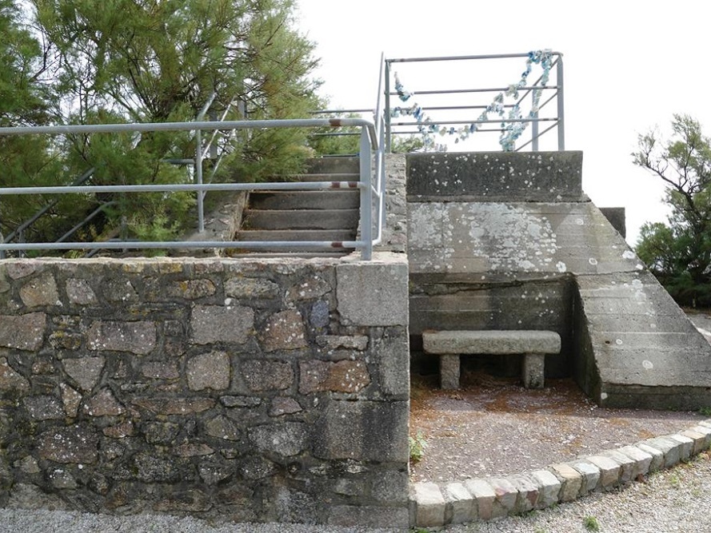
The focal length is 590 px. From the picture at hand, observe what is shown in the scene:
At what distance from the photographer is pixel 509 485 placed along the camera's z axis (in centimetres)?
298

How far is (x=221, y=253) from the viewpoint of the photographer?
4.75 meters

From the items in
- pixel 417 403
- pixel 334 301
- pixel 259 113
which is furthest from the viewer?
pixel 259 113

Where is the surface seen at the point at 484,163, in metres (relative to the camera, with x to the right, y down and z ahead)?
(1.24, -0.99, 5.66)

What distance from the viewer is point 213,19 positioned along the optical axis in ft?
16.7

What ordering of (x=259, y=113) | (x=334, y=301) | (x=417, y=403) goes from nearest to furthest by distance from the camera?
(x=334, y=301) < (x=417, y=403) < (x=259, y=113)

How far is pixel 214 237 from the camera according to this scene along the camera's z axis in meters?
4.72

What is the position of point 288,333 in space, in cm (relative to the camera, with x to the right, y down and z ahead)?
(-31, 31, 273)

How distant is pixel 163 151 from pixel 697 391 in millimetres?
4381

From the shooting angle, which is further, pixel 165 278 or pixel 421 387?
pixel 421 387

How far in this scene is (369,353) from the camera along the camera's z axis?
8.88 feet

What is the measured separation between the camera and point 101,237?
484 centimetres

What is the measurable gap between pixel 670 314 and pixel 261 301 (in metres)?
3.34

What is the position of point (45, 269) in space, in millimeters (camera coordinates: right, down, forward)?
(-1497, 15, 2835)

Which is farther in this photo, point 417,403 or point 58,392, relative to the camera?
point 417,403

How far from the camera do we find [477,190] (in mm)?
5649

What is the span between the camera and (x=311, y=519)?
9.27 ft

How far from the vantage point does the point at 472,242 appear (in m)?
5.11

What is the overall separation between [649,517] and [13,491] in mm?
3206

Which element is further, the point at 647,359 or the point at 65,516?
the point at 647,359

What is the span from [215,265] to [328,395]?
801 millimetres

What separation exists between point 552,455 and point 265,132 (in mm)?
3701

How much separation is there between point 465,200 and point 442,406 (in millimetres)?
2201
